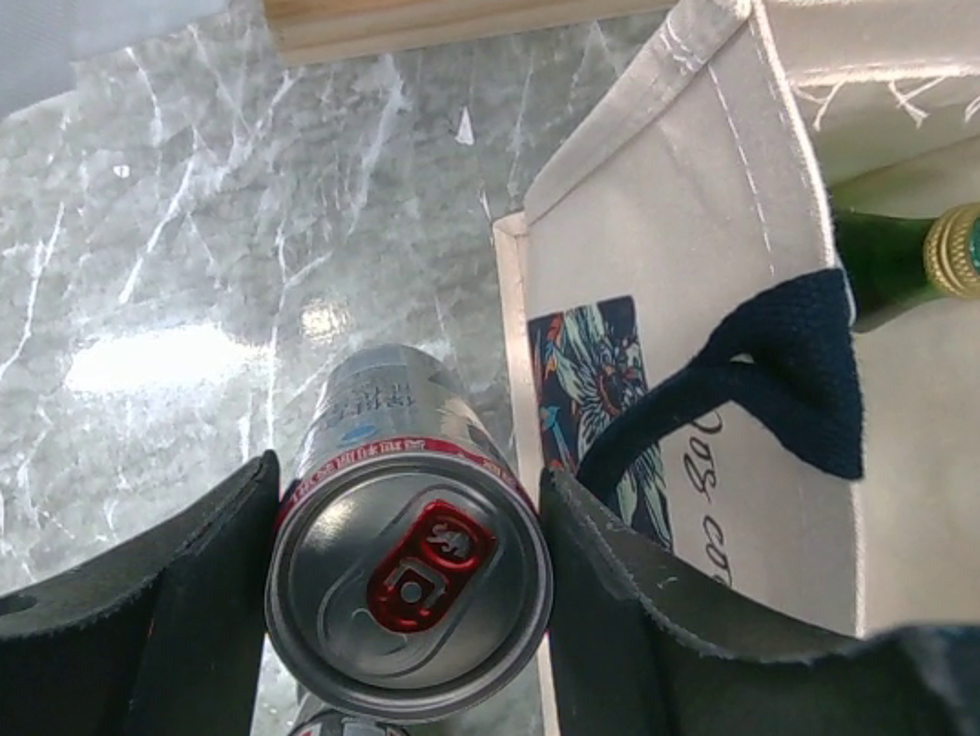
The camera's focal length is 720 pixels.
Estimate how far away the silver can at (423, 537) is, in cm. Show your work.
Actual size ≈ 4.7 cm
Opposite edges: (282, 513), (548, 560)
Apparent size = √((548 − 282)² + (560 − 513)²) = 270 px
Distance = focal length × actual size / apparent size = 720 × 4.7 / 270 = 12.5 cm
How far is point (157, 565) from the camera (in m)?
0.09
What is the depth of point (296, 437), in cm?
37.3
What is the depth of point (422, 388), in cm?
17.2
